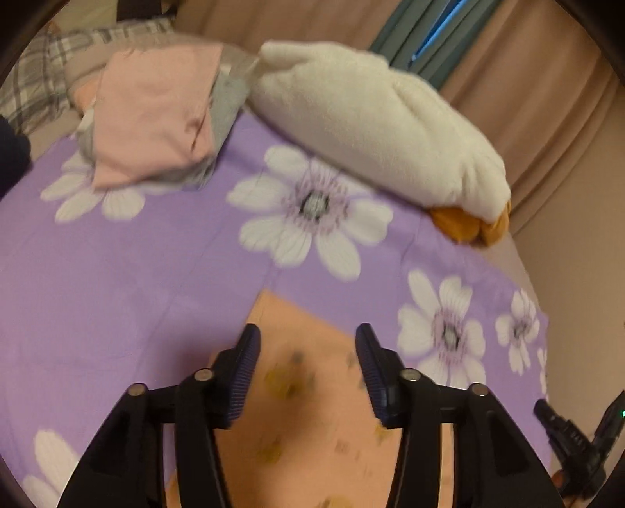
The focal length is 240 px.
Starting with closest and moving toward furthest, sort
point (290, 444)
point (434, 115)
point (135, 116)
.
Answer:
point (290, 444)
point (135, 116)
point (434, 115)

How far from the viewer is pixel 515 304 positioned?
1.367 feet

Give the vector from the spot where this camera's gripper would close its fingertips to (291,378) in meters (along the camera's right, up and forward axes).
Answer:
(-0.018, -0.072, 0.078)

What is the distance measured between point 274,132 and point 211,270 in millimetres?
261

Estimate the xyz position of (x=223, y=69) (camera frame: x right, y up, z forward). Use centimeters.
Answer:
(-13.9, 30.9, 27.0)

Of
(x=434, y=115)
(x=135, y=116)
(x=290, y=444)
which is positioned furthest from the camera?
(x=434, y=115)

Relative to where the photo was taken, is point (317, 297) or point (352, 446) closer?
point (352, 446)

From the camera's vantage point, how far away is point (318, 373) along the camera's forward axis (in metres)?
0.220

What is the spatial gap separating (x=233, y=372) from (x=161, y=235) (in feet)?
0.725

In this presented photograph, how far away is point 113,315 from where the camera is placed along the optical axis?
16.1 cm

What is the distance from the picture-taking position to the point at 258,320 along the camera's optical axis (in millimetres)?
228

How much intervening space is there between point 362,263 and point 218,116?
0.296 meters

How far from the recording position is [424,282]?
37.8 centimetres

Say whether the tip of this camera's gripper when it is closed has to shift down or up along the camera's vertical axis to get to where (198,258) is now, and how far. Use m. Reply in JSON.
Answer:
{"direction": "up", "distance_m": 0.041}

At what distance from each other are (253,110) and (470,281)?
51.8cm

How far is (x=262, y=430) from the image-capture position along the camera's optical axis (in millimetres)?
171

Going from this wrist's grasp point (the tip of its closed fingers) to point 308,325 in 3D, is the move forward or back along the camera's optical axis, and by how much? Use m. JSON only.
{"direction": "forward", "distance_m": 0.119}

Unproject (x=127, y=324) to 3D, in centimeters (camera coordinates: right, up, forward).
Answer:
(-16.4, -5.3, 16.5)

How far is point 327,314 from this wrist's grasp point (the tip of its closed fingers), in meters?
0.139

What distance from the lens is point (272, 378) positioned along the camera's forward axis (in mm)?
202

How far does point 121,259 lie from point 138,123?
0.638 feet

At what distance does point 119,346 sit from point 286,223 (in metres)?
0.254

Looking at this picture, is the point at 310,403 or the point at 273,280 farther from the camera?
the point at 273,280

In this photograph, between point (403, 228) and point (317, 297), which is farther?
point (403, 228)

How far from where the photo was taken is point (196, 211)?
275 mm

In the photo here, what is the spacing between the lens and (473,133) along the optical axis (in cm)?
31.4

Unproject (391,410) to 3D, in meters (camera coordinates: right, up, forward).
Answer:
(0.028, -0.050, 0.069)
